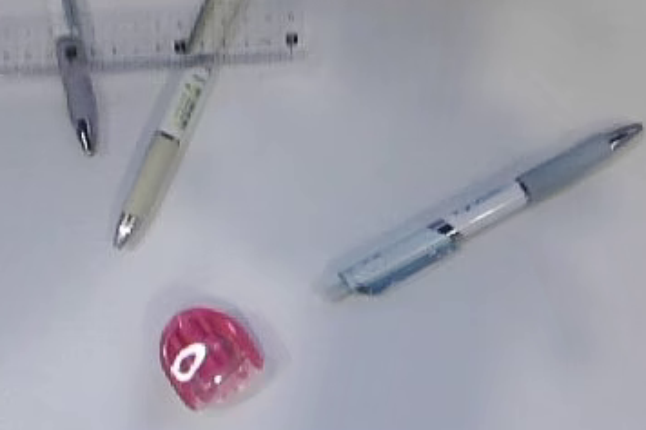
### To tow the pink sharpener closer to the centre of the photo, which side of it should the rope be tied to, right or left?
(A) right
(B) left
(A) right

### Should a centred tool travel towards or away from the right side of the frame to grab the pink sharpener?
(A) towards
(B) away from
(B) away from

